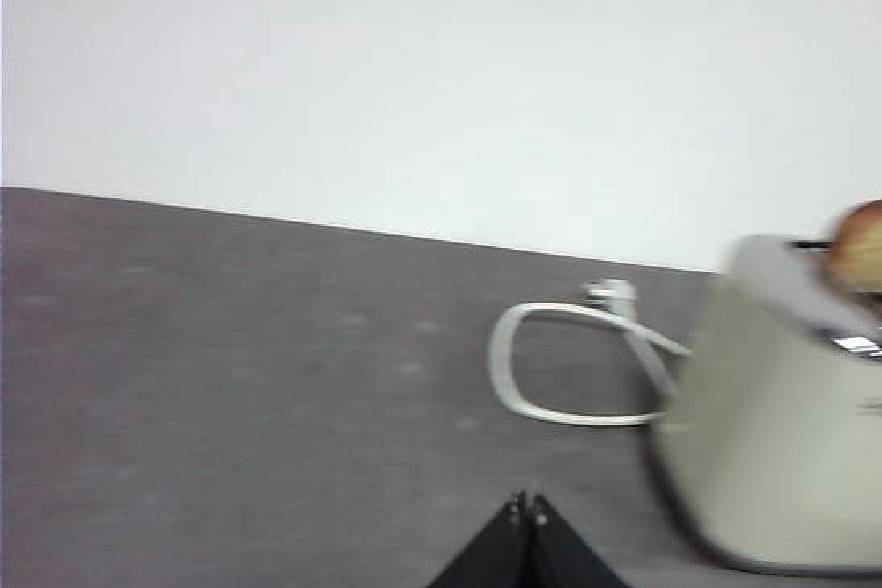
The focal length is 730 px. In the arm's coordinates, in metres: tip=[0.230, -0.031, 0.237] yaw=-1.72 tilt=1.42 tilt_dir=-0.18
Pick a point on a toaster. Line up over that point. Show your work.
Toaster: at (839, 450)
Spot straight below the gripper: below the image
Offset right in the image ≈ 0.201 m
Offset up in the image ≈ 0.233 m
Image right, in the arm's axes = (cos(yaw), sin(yaw)) = (cos(-1.72), sin(-1.72)) = (-0.149, -0.989)
Image up, in the arm's axes = (-sin(yaw), cos(yaw)) = (0.989, -0.149)
Move = offset right * image right + offset up * image up = 0.201 * (-0.149, -0.989) + 0.233 * (0.989, -0.149) = (0.200, -0.234) m
New position = tip + move = (0.230, -0.031) + (0.200, -0.234) = (0.430, -0.265) m
Length of the move = sqrt(0.200^2 + (-0.234)^2) = 0.308 m
Lined up already (within 0.02 m)? 0.308 >= 0.02, so no
